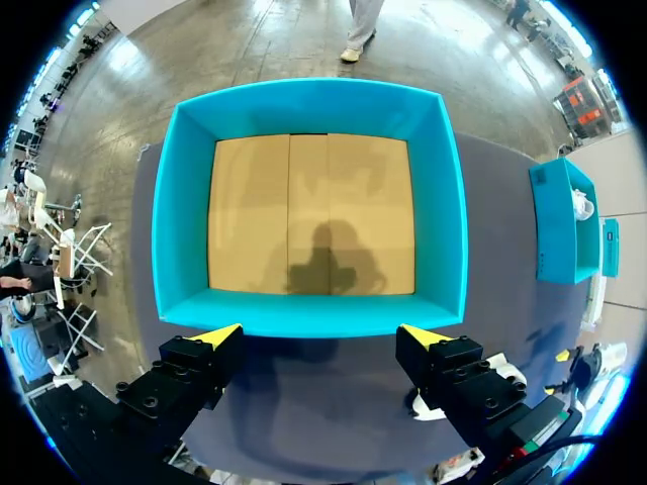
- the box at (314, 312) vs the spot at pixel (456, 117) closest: The box at (314, 312)
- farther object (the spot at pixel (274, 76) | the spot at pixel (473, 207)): The spot at pixel (274, 76)
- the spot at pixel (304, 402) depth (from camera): 343 millimeters
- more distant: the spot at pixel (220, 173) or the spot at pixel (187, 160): The spot at pixel (220, 173)
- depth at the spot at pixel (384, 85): 201 millimeters
